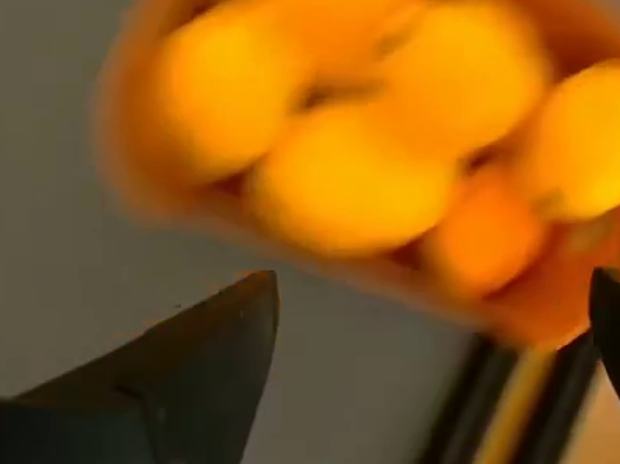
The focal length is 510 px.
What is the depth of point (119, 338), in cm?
22.2
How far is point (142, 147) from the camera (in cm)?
16.3
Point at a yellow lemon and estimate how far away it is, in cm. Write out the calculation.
Location: (347, 196)
Edge pixels: (278, 143), (421, 234)
Span in the image = √((421 − 278)² + (234 − 143)²) = 169 px
Physical span ≈ 7.2 cm
Depth = focal length × physical span ÷ span in the image = 510 × 7.2 ÷ 169 = 21.7 cm
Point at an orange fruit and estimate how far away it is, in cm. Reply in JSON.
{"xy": [591, 146], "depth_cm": 22.3}
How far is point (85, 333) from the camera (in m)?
0.217
